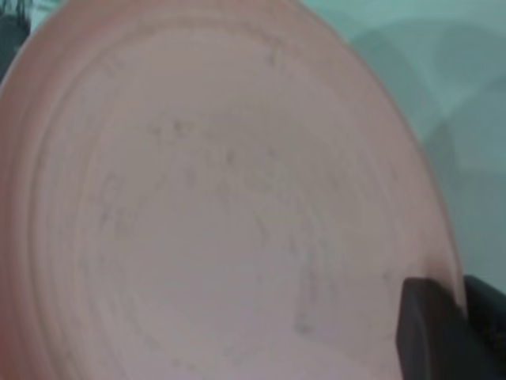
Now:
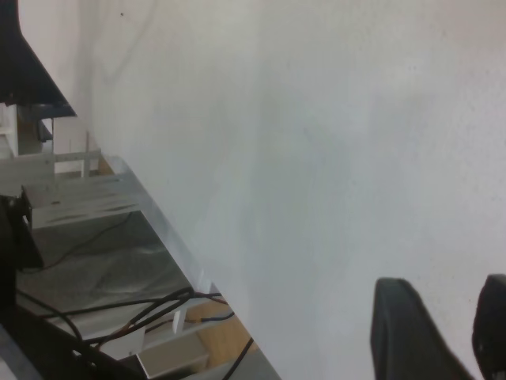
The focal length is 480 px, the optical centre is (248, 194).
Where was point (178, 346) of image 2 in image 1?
out of view
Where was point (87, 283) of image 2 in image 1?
out of view
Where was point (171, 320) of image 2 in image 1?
out of view
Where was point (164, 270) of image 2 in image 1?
out of view
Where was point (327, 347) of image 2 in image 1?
out of view
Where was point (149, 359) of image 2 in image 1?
out of view
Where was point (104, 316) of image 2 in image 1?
out of view
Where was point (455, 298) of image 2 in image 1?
out of view
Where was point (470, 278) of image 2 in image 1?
out of view
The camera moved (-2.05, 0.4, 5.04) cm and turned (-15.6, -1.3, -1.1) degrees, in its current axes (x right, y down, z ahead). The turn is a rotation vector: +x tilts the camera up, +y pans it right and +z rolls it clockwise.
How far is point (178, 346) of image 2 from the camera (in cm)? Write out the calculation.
Match in image 1: out of view, so can't triangulate
Estimated depth ≈ 269.7 cm
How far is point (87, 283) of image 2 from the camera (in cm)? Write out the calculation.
Match in image 1: out of view, so can't triangulate
Estimated depth ≈ 118.2 cm
